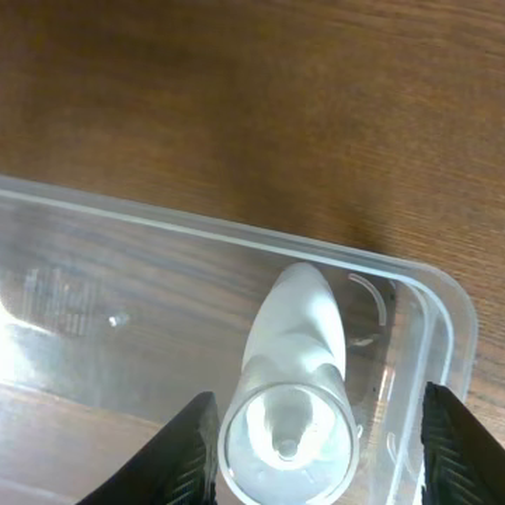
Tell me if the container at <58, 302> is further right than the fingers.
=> No.
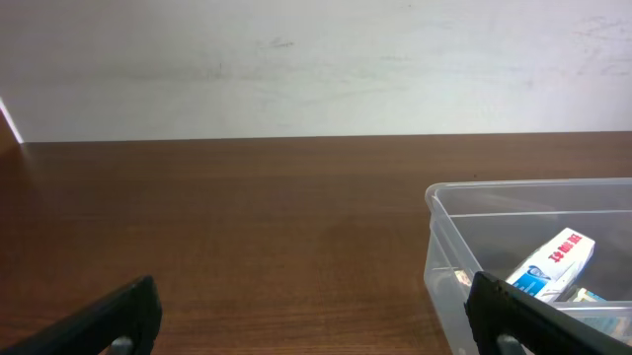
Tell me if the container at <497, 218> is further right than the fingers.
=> Yes.
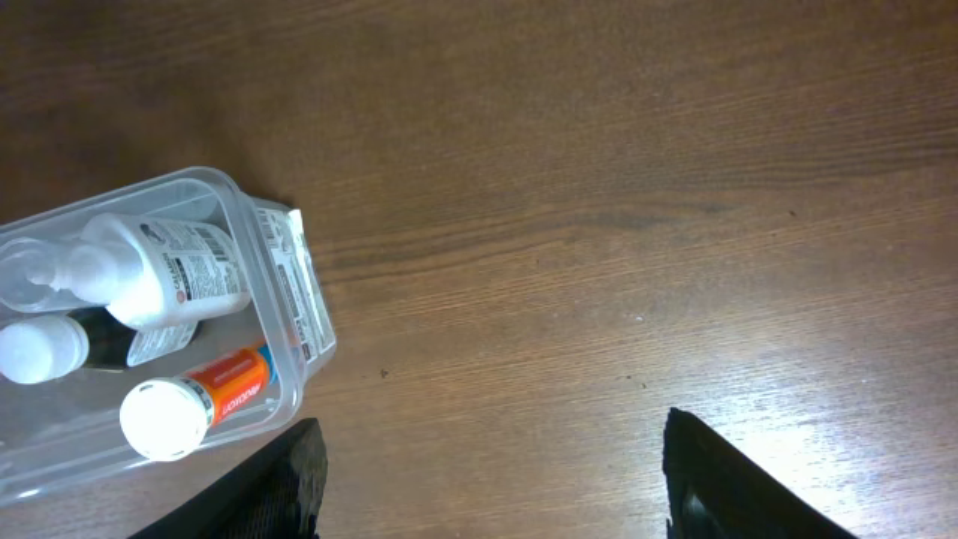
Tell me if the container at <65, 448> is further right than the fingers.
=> No.
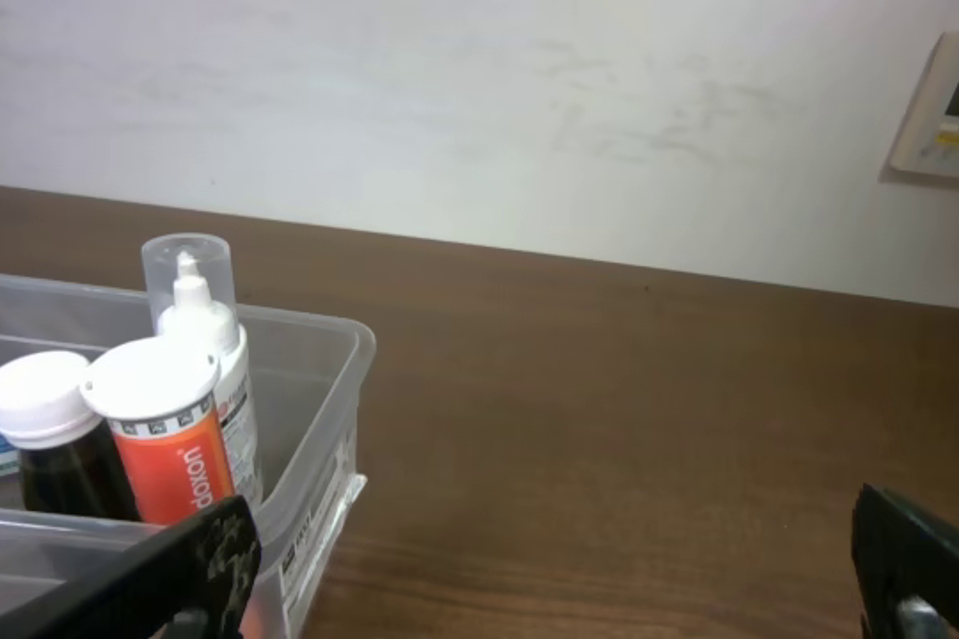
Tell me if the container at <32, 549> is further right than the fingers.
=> No.
